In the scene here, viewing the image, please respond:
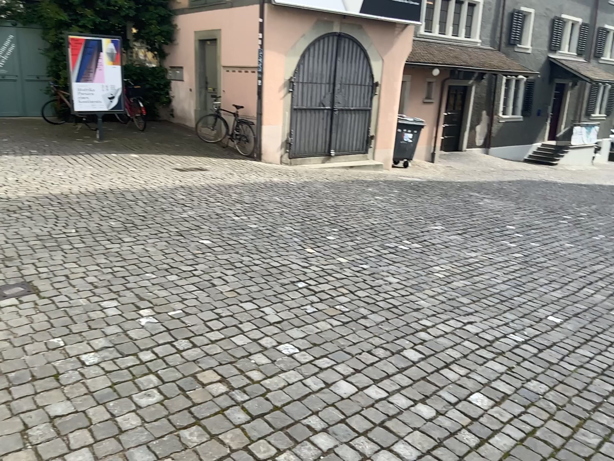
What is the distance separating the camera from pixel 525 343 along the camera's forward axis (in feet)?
10.5

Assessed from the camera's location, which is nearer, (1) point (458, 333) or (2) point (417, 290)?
(1) point (458, 333)

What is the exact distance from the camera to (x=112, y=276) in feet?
11.8

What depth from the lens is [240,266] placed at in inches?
159

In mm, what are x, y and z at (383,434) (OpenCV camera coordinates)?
(351, 874, 2195)

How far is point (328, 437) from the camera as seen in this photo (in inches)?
84.4

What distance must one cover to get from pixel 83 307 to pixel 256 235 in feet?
7.04

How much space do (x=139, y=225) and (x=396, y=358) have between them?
3029 mm

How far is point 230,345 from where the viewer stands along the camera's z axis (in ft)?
9.13

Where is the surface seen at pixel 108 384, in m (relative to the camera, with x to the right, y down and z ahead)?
(-0.88, 0.70, 2.33)

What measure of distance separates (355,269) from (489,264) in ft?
4.89

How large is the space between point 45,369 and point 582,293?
4.12 metres

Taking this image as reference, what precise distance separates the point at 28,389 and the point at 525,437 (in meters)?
2.20

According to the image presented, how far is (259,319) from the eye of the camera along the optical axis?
314cm

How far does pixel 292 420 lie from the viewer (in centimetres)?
223

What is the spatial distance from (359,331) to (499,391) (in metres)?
0.86

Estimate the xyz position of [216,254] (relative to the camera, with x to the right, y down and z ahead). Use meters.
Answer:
(-0.72, 0.20, 4.27)

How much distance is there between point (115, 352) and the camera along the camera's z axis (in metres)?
2.59

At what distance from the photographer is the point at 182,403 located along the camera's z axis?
225 cm
